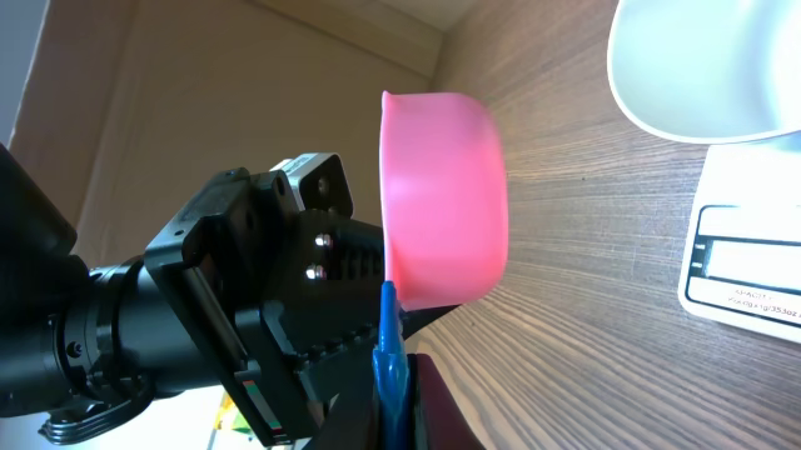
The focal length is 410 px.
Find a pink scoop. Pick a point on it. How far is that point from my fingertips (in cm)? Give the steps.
Where the fingertips would meet: at (395, 373), depth ≈ 9.5 cm
Pink scoop: at (443, 174), depth ≈ 10.9 cm
Ahead = object depth - fingertip depth = 10.9 - 9.5 = 1.4 cm
Right of the fingertips ≈ 1.3 cm
Down from the fingertips ≈ -4.8 cm
Distance = √(ahead² + right² + down²) = √(1.4² + 1.3² + (-4.8)²) = 5.2 cm
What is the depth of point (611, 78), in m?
0.21
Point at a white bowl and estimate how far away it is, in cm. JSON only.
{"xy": [705, 56], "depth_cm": 21.4}
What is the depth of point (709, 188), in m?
0.23
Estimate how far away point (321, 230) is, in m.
0.17
